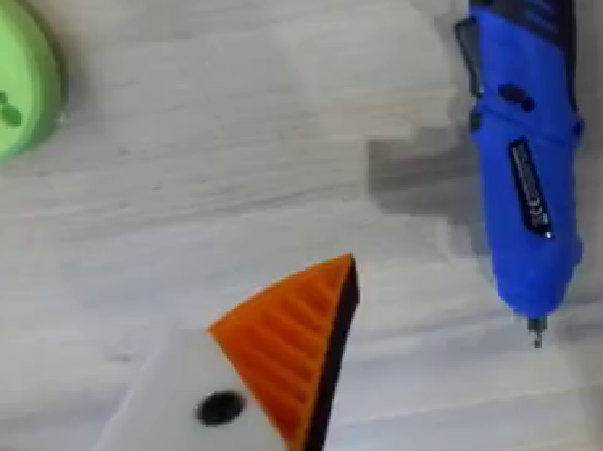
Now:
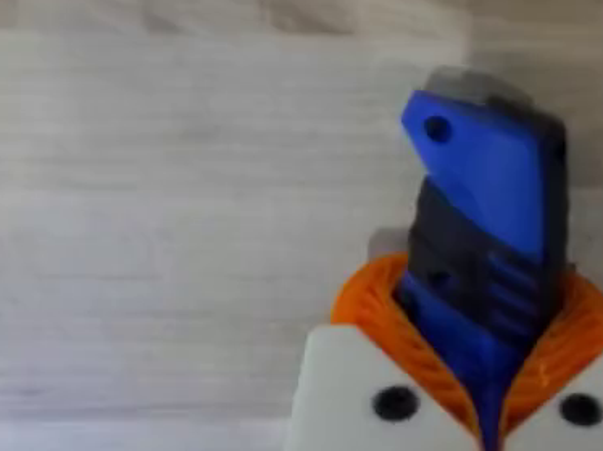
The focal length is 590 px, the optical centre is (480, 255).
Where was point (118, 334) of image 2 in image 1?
[280, 133]
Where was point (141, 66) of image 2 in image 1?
out of view
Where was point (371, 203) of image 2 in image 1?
[431, 6]
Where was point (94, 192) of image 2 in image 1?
[258, 28]
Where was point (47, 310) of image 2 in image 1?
[235, 121]
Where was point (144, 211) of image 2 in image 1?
[290, 37]
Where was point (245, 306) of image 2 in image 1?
[359, 98]
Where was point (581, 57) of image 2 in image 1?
out of view
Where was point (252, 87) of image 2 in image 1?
out of view
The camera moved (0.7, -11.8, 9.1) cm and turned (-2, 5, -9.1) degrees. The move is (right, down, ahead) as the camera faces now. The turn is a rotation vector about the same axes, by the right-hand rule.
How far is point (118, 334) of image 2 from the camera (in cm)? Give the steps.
Match in image 1: (280, 133)
Lens distortion: small
With the camera's turn undone = (280, 133) rotated by (2, -5, 9.1) degrees = (244, 71)
Disparity in y = 71 − 334 = -263 px
Pixels from centre = 71 − 255 = -184 px
Depth = (focal length × move down − pixels from centre × move ahead) ÷ disparity = (590 × (-11.8) − (-184) × 9.1) ÷ (-263) = (-6962 − (-1674.4)) ÷ (-263) = -5287.6 ÷ (-263) = 20.1 cm
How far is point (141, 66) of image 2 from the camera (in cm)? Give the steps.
Match in image 1: out of view, so can't triangulate
Depth ≈ 16.6 cm
